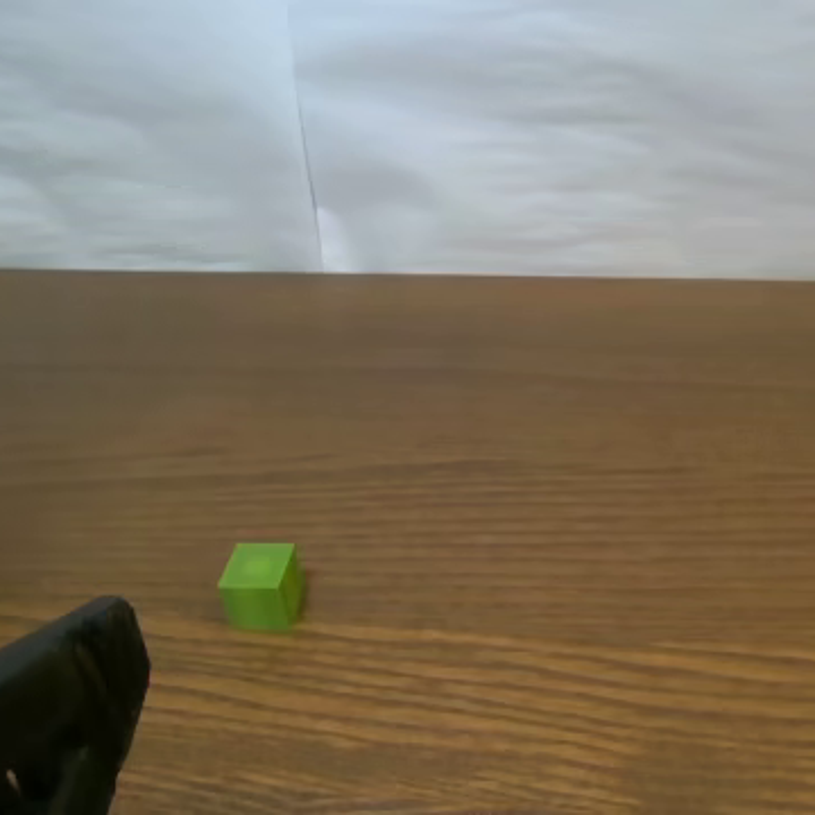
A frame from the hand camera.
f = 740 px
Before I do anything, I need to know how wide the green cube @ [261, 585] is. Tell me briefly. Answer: A gripper closing on the green cube @ [261, 585] needs an opening of about 3.4 cm.
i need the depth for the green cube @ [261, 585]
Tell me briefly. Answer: From the lens, the green cube @ [261, 585] is about 30.5 cm away.
